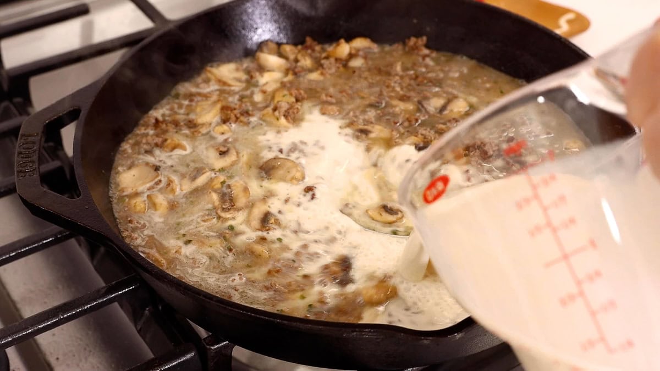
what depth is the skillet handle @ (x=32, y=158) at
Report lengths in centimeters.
approx. 52.9cm
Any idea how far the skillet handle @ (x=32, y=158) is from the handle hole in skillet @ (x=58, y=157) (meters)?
approx. 0.088m
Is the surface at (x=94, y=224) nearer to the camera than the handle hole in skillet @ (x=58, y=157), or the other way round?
the surface at (x=94, y=224)
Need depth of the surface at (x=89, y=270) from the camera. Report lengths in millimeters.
approx. 580mm
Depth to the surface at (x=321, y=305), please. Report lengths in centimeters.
approx. 52.4cm
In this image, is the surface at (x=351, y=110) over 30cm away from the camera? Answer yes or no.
yes
